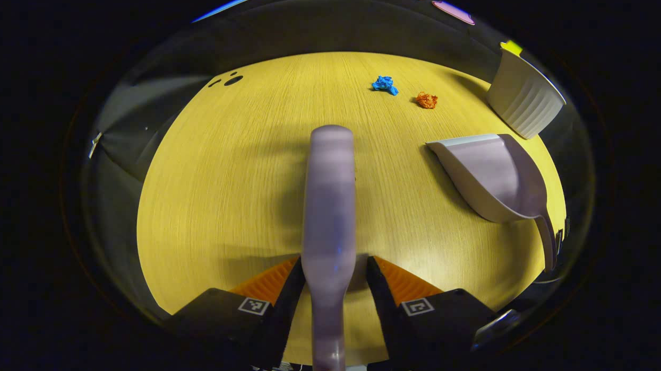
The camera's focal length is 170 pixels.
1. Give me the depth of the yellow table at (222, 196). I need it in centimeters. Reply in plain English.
Along the camera's viewing axis, the yellow table at (222, 196) is 16.6 centimeters out.
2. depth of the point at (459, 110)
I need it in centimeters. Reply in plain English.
The camera is separated from the point at (459, 110) by 22.3 centimeters.
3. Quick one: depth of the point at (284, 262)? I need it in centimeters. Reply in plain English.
Looking through the camera, the point at (284, 262) is about 12.0 centimeters away.
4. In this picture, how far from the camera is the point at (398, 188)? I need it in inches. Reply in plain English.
The camera is separated from the point at (398, 188) by 6.4 inches.
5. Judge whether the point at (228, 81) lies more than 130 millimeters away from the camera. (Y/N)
Y
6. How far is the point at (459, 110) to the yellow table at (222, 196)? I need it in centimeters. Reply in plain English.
The distance separating the point at (459, 110) and the yellow table at (222, 196) is roughly 41.3 centimeters.
